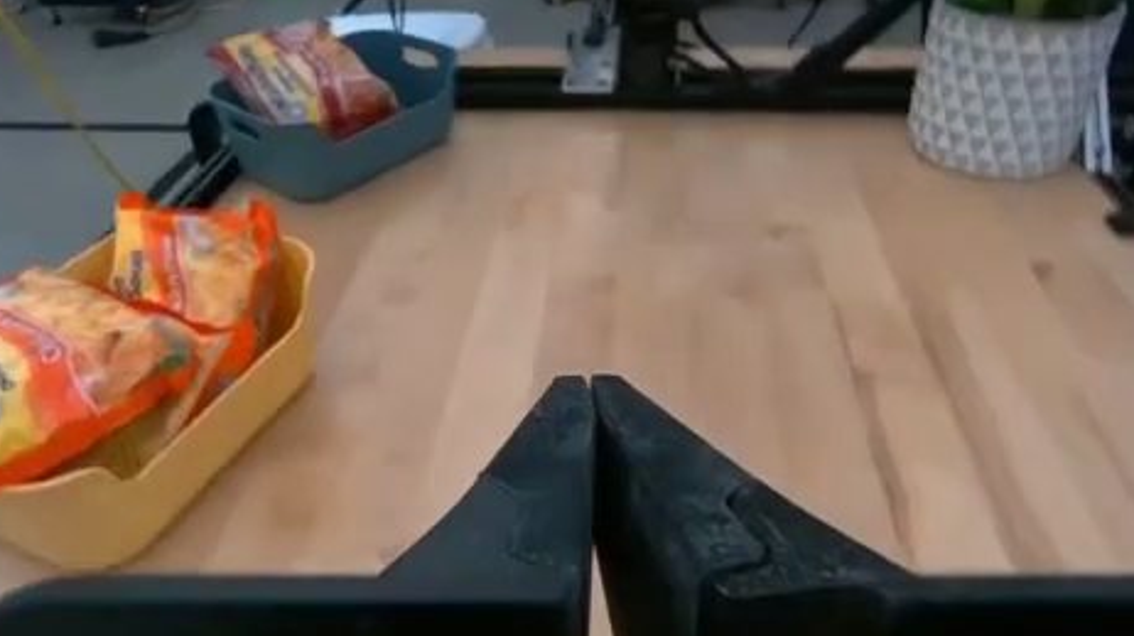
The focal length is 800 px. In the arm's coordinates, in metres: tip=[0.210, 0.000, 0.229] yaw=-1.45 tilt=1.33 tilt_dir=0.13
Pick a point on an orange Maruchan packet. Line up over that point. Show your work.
Orange Maruchan packet: pixel (3, 381)
Spot straight below the gripper: below the picture
Error right in the picture ≈ -0.246 m
Error up in the picture ≈ 0.184 m
Picture right, in the arm's axes = (cos(yaw), sin(yaw)) = (cos(-1.45), sin(-1.45)) = (0.121, -0.993)
Picture up, in the arm's axes = (-sin(yaw), cos(yaw)) = (0.993, 0.121)
Move = error right × picture right + error up × picture up = -0.246 × (0.121, -0.993) + 0.184 × (0.993, 0.121) = (0.153, 0.267) m
Target = tip + move = (0.210, 0.000) + (0.153, 0.267) = (0.363, 0.267) m
Length of the move = √(0.153² + 0.267²) = 0.308 m
Lined up already (within 0.02 m)? 0.308 ≥ 0.02, so no
